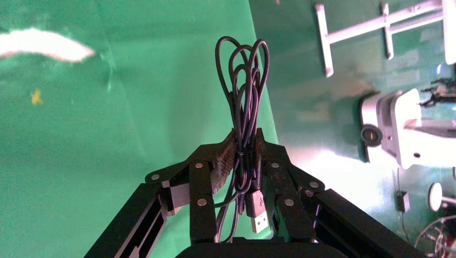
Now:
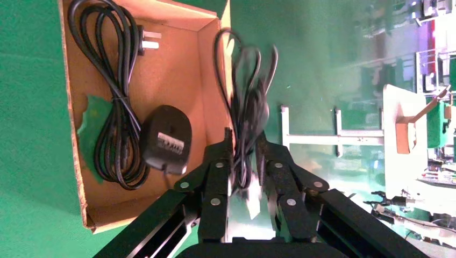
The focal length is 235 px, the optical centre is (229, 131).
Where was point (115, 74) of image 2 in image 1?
out of view
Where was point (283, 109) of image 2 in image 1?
[318, 9]
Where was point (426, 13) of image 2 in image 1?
out of view
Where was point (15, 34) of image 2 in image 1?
out of view
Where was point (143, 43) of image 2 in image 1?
out of view
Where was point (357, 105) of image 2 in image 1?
out of view
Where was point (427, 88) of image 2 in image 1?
out of view
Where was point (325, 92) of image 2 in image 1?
out of view
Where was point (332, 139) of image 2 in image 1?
[377, 23]
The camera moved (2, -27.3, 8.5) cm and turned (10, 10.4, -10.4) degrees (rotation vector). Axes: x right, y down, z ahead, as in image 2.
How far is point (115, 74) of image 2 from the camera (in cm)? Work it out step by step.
Match in image 1: out of view, so can't triangulate
Estimated depth ≈ 28.2 cm
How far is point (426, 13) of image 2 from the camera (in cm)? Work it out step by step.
Match in image 1: out of view, so can't triangulate
Estimated depth ≈ 416.9 cm
